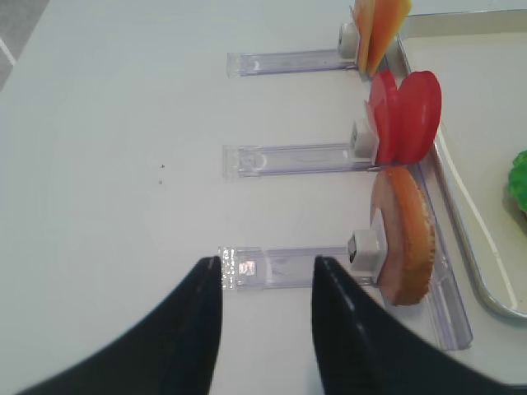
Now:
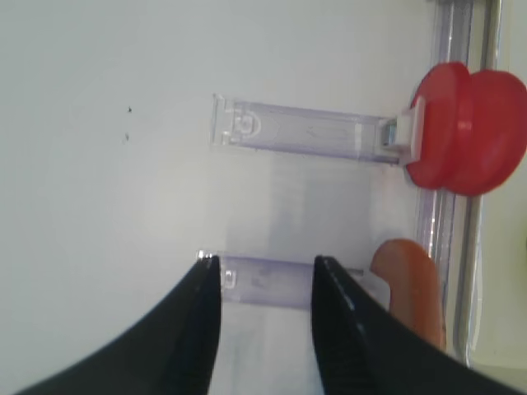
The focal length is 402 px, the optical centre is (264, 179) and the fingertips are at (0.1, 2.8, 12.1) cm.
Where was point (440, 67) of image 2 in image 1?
[375, 82]
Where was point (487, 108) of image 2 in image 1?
[412, 91]
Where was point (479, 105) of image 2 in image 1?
[408, 95]
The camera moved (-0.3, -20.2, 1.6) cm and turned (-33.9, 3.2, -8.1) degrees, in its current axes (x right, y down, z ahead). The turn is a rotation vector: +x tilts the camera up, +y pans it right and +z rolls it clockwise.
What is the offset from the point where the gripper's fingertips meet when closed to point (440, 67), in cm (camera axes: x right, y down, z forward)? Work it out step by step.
Match in image 1: (375, 82)
Lens distortion: small
Corrected for the turn = (375, 82) rotated by (33.9, -3.2, 8.1) degrees = (430, -225)
Disparity in y = -225 − 67 = -292 px
Pixels from centre = -225 − 179 = -404 px
Depth = (focal length × move down − pixels from centre × move ahead) / disparity = (402 × (-20.2) − (-404) × 1.6) / (-292) = (-8120.4 − (-646.4)) / (-292) = -7474 / (-292) = 25.6 cm
Right of the camera = (x − centre x) × depth / focal length = (440 − 264) × 25.6 / 402 = 11.2 cm
Down from the camera = (y − centre y) × depth / focal length = (67 − 179) × 25.6 / 402 = -7.1 cm
From the fingertips = (right, down, depth) − fingertips = (11.2, -7.1, 25.6) − (0.1, 2.8, 12.1) = (11.1, -9.9, 13.5) cm
Between the fingers? no
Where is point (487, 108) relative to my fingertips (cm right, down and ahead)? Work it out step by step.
Match in image 1: (412, 91)
Lens distortion: small
Corrected for the turn = (412, 91) rotated by (33.9, -3.2, 8.1) degrees = (472, -198)
Disparity in y = -198 − 108 = -306 px
Pixels from centre = -198 − 179 = -377 px
Depth = (focal length × move down − pixels from centre × move ahead) / disparity = (402 × (-20.2) − (-377) × 1.6) / (-306) = (-8120.4 − (-603.2)) / (-306) = -7517.2 / (-306) = 24.6 cm
Right of the camera ≈ 13.5 cm
Down from the camera ≈ -4.3 cm
From the fingertips = (right, down, depth) − fingertips = (13.5, -4.3, 24.6) − (0.1, 2.8, 12.1) = (13.4, -7.1, 12.5) cm
Between the fingers? no
